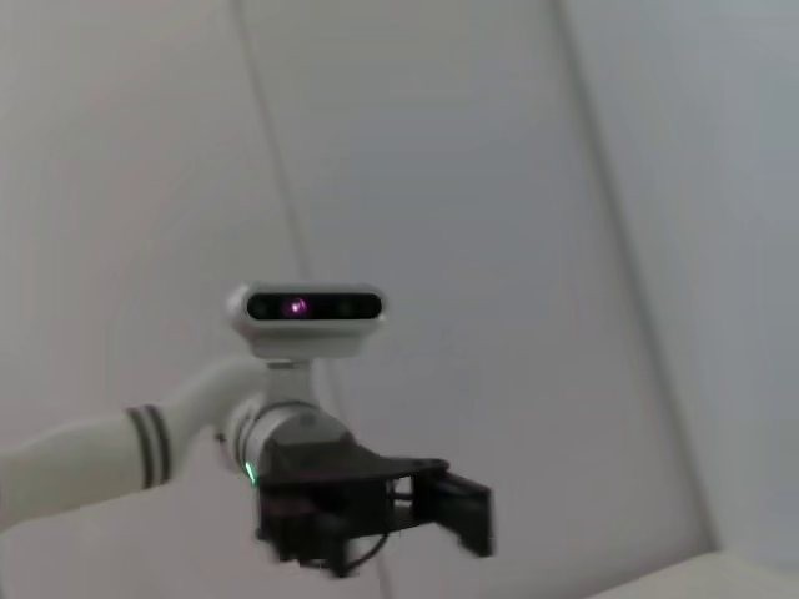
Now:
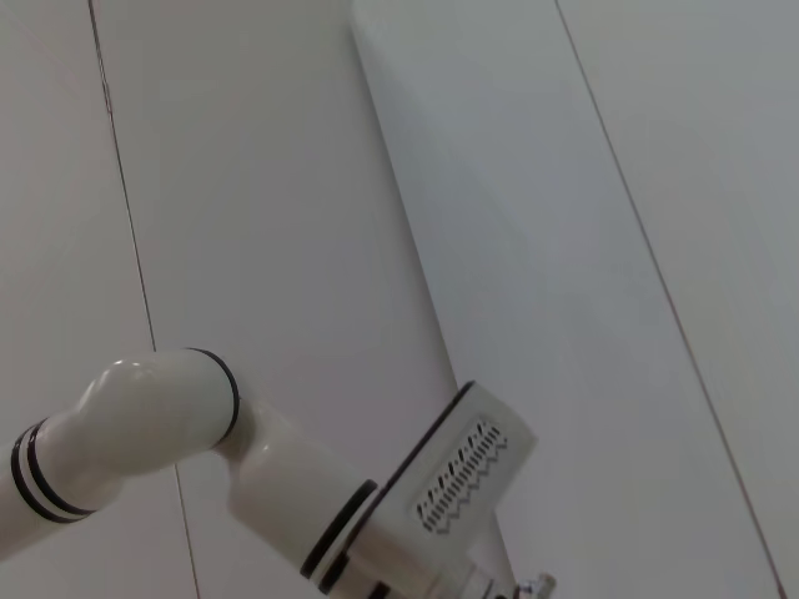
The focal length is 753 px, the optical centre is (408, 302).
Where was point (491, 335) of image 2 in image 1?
[639, 146]
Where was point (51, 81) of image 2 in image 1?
out of view
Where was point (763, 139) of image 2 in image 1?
out of view
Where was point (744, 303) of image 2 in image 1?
out of view
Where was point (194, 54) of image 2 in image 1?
out of view
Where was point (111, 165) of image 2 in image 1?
out of view
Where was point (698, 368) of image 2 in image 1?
out of view
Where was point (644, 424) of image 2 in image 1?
out of view
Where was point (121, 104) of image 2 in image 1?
out of view
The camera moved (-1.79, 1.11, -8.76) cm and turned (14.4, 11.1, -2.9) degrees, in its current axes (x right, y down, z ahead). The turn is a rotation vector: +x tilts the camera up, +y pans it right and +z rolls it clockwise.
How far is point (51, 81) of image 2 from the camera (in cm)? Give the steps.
Same point in image 1: out of view, so can't triangulate
Estimated depth ≈ 95.9 cm
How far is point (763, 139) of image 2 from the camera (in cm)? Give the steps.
Same point in image 1: out of view, so can't triangulate
Estimated depth ≈ 57.9 cm
